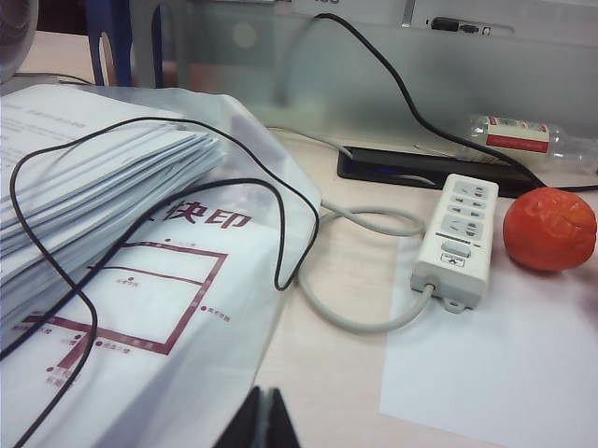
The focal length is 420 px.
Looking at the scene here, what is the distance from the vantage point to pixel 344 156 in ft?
1.92

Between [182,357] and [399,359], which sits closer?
[182,357]

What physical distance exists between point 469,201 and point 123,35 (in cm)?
46.0

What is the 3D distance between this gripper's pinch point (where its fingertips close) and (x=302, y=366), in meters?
0.19

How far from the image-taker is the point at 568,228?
35.2 cm

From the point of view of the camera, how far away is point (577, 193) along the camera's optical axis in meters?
0.55

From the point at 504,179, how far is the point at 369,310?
1.015 feet

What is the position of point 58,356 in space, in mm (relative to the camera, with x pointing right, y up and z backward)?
(-135, -71, -232)

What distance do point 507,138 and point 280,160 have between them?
12.94 inches

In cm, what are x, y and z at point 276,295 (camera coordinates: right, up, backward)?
(-2.4, -5.3, -32.0)

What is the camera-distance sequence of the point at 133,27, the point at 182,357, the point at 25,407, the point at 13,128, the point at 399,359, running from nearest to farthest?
the point at 25,407 → the point at 182,357 → the point at 399,359 → the point at 13,128 → the point at 133,27

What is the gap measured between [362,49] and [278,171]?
282 mm

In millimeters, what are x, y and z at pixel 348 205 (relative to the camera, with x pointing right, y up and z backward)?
(46, 22, -473)

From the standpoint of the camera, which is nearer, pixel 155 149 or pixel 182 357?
pixel 182 357

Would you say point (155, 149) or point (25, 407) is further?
point (155, 149)

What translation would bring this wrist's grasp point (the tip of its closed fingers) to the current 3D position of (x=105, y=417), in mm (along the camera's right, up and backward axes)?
(-89, -56, -112)

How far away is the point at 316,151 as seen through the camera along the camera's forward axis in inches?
23.67

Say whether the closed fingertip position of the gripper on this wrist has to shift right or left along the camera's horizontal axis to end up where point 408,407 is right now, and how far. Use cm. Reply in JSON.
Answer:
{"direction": "right", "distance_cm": 7.1}

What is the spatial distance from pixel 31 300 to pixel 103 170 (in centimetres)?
10.7

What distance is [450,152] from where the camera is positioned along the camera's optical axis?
2.120 feet

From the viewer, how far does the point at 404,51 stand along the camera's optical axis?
58.9 cm

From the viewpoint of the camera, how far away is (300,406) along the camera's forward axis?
0.25m

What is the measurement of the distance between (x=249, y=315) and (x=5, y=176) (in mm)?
196

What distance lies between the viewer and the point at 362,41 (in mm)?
562

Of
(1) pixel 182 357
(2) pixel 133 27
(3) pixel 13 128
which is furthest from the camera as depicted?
(2) pixel 133 27

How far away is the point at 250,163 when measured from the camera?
17.05 inches

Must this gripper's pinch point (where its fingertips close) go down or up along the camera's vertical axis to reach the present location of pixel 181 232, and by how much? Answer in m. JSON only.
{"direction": "up", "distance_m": 0.032}
